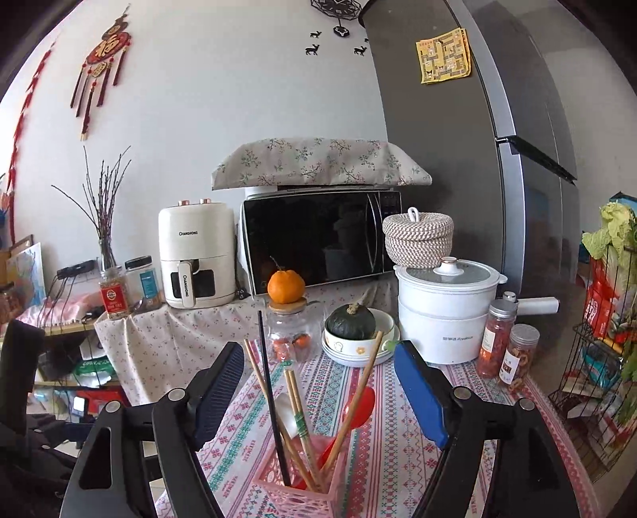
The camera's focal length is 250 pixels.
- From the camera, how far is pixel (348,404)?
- approximately 38.2 centimetres
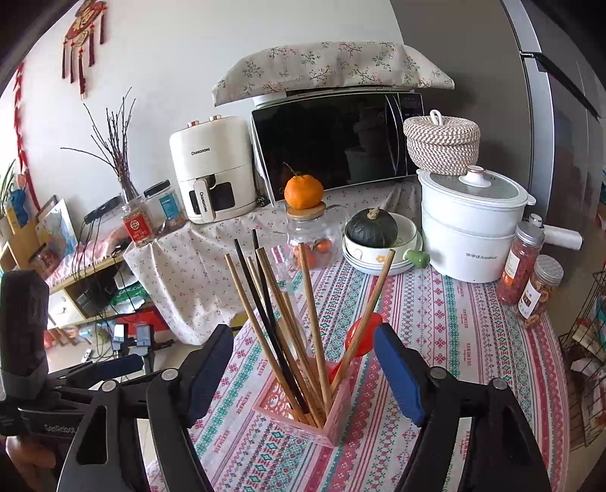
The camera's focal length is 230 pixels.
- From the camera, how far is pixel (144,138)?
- approximately 64.1 centimetres
